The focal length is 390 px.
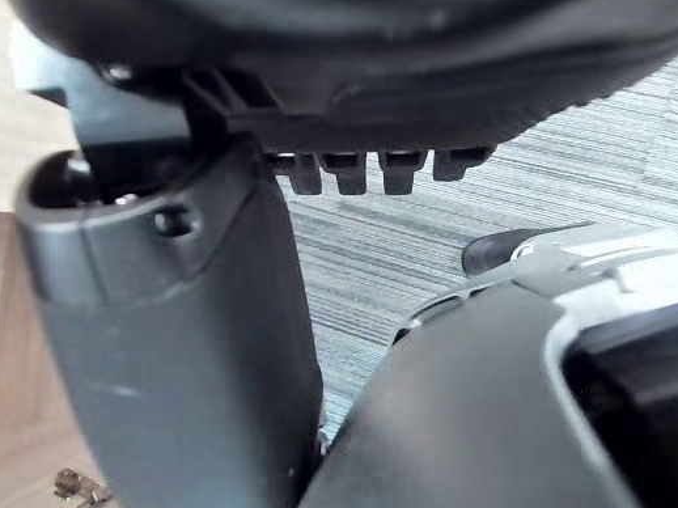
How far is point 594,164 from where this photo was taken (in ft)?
1.719

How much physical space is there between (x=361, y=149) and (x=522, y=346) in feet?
0.173

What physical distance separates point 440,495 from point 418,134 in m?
0.059

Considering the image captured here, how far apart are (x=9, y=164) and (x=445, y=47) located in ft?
1.381

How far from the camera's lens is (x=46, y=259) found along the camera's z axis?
4.9cm

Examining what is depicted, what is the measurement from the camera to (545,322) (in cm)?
8.7

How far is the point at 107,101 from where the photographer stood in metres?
0.050

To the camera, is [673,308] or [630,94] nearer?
[673,308]

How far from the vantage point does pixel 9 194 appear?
0.353 meters

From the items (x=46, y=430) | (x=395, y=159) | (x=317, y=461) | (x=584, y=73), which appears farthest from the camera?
(x=46, y=430)

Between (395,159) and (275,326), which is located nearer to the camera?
(275,326)

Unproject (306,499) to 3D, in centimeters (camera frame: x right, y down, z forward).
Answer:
(-0.5, 4.1, 6.7)

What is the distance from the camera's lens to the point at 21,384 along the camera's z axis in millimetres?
722

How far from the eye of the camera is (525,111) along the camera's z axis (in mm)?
60

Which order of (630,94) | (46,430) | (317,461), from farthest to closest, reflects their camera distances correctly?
(46,430) → (630,94) → (317,461)

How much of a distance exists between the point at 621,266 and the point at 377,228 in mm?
509

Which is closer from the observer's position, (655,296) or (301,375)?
(301,375)

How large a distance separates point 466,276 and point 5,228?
792 millimetres

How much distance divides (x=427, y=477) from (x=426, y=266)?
1.785ft

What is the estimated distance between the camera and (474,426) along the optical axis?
0.069 metres

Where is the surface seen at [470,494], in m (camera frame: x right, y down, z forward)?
(0.020, 0.037, 0.060)

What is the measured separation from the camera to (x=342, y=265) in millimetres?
630

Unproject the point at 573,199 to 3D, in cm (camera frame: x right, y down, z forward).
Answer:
(32.7, -7.6, 53.3)
